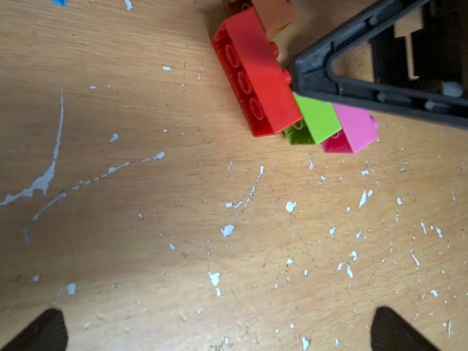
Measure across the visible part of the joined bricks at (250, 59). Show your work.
Physical span ~ 6.7 cm
Edge pixels: (230, 16), (283, 131)
Span in the image = sqrt((283 - 230)**2 + (131 - 16)**2) = 127 px
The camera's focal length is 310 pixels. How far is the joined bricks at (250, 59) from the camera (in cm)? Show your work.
Distance = focal length * physical span / span in the image = 310 * 6.7 / 127 = 16.4 cm
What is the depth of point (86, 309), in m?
0.143
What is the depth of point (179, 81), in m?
0.182
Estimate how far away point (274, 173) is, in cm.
20.6
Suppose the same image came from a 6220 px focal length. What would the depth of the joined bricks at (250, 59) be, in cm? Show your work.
Distance = focal length * physical span / span in the image = 6220 * 6.7 / 127 = 328.1 cm
